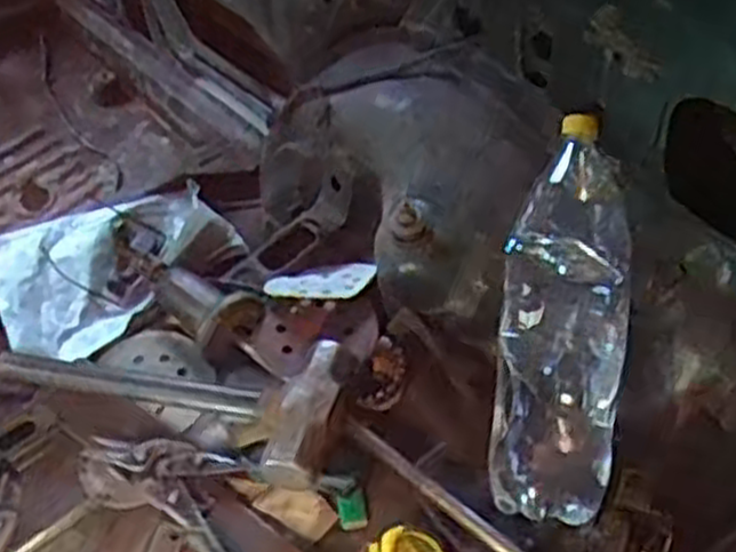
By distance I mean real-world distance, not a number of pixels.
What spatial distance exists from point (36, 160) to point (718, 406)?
159.4 cm

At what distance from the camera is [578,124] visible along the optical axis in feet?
2.537

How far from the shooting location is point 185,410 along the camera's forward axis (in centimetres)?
85.3

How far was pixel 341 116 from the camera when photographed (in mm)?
999

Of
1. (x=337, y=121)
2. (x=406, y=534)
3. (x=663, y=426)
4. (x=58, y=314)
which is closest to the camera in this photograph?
(x=406, y=534)

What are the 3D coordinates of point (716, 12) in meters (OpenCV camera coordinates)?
(0.237, -0.179, 0.606)

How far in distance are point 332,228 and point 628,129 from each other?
0.340m

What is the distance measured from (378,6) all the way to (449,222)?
413mm

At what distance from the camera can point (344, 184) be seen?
97.7 centimetres

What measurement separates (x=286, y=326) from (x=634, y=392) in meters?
0.334

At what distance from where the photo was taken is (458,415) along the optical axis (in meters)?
0.875

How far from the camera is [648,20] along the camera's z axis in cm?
66.3

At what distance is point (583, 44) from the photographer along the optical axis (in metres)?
0.755

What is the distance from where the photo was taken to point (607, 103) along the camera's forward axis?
0.796 meters

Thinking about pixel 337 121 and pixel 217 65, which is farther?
pixel 217 65

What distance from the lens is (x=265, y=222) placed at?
4.502 ft

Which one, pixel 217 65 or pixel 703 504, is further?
pixel 217 65

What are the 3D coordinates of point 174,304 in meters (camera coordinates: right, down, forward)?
(-0.195, 0.029, 0.925)

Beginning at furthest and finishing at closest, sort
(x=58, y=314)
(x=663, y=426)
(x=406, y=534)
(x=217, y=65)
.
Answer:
(x=217, y=65)
(x=58, y=314)
(x=663, y=426)
(x=406, y=534)

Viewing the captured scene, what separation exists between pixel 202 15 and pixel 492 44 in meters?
0.836

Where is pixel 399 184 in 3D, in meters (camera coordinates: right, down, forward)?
(0.031, -0.090, 0.888)

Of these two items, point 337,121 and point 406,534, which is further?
point 337,121

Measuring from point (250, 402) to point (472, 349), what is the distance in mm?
212
